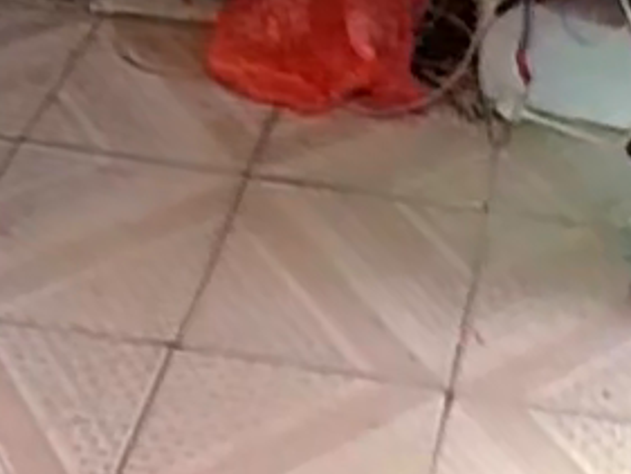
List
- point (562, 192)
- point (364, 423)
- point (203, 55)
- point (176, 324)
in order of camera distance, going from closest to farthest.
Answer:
point (364, 423) → point (176, 324) → point (562, 192) → point (203, 55)

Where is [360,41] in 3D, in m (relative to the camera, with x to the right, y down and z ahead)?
(0.059, -0.258, 1.775)

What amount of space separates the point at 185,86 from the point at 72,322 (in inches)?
18.78

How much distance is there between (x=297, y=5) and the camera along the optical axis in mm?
1817

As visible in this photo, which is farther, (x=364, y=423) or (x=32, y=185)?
(x=32, y=185)

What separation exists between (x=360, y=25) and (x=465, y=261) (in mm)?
368

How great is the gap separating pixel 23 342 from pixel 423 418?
0.45 m

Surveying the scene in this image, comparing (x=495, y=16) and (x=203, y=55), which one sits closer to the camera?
(x=495, y=16)

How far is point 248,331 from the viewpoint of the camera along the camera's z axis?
4.952 feet

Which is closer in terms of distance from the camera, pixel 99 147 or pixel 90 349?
pixel 90 349

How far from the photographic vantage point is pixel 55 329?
60.13 inches

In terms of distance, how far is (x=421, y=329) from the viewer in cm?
149.5

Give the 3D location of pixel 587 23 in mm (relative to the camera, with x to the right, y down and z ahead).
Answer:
(341, -268, 1673)

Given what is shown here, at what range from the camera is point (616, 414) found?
1396 millimetres

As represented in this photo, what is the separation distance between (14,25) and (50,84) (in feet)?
0.61

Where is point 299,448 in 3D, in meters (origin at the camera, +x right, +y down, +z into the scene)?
(-0.016, 0.213, 1.370)

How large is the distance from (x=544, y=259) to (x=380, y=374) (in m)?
0.30

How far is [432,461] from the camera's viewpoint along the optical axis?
1.33 meters

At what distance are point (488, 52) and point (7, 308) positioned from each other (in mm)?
671

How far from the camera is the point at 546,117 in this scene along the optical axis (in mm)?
1785

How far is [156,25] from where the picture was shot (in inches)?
79.19

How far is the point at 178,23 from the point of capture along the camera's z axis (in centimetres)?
199.4

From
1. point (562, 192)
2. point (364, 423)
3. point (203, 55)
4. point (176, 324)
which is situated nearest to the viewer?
point (364, 423)
